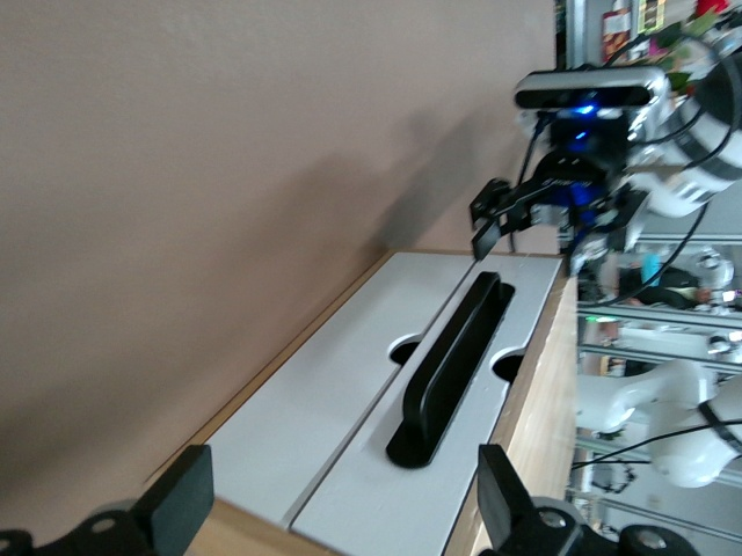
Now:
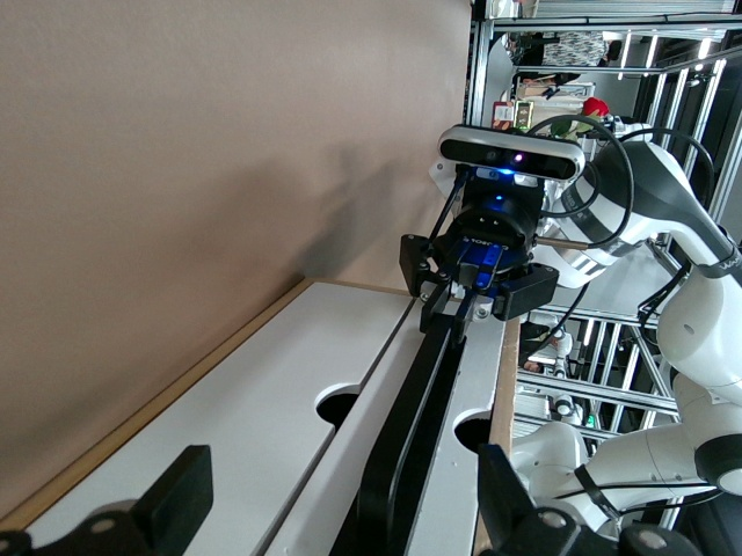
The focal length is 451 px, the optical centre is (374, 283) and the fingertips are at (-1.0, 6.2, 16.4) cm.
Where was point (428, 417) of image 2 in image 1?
[468, 355]
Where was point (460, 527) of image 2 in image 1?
[481, 433]
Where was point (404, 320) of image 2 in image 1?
[466, 277]
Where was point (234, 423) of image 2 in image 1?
[329, 370]
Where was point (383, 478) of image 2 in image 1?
[417, 396]
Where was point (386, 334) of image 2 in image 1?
[450, 290]
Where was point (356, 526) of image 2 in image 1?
[405, 430]
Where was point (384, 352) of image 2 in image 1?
[445, 306]
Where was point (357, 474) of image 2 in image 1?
[404, 395]
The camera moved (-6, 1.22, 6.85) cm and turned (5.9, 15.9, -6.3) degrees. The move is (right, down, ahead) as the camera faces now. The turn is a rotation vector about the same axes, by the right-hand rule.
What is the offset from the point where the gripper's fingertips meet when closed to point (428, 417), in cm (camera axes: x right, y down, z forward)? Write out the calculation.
In image 1: (468, 355)
Lens distortion: small
Corrected for the turn = (468, 355) rotated by (-5.9, -15.9, 6.3) degrees = (331, 405)
Disparity in x = 331 - 428 = -97 px
Pixels from centre = 331 - 374 = -43 px
Depth = (focal length * move right - pixels from centre * move ahead) / disparity = (451 * (-6) - (-43) * 6.85) / (-97) = (-2706 - (-294.55)) / (-97) = -2411.45 / (-97) = 24.9 cm
Right of the camera = (x - centre x) * depth / focal length = (428 - 374) * 24.9 / 451 = 3.0 cm
Down from the camera = (y - centre y) * depth / focal length = (417 - 283) * 24.9 / 451 = 7.4 cm
From the fingertips = (right, down, depth) - fingertips = (3.0, 7.4, 24.9) - (-1.0, 6.2, 16.4) = (4.0, 1.2, 8.5) cm
If I closed now, would that point be between the fingertips? no
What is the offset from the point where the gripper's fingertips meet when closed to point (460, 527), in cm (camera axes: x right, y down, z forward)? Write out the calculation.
In image 1: (481, 433)
Lens distortion: small
Corrected for the turn = (481, 433) rotated by (-5.9, -15.9, 6.3) degrees = (336, 487)
Disparity in x = 336 - 460 = -124 px
Pixels from centre = 336 - 374 = -38 px
Depth = (focal length * move right - pixels from centre * move ahead) / disparity = (451 * (-6) - (-38) * 6.85) / (-124) = (-2706 - (-260.3)) / (-124) = -2445.7 / (-124) = 19.7 cm
Right of the camera ~ 3.8 cm
Down from the camera ~ 10.8 cm
From the fingertips = (right, down, depth) - fingertips = (3.8, 10.8, 19.7) - (-1.0, 6.2, 16.4) = (4.8, 4.6, 3.3) cm
If I closed now, would that point be between the fingertips? no
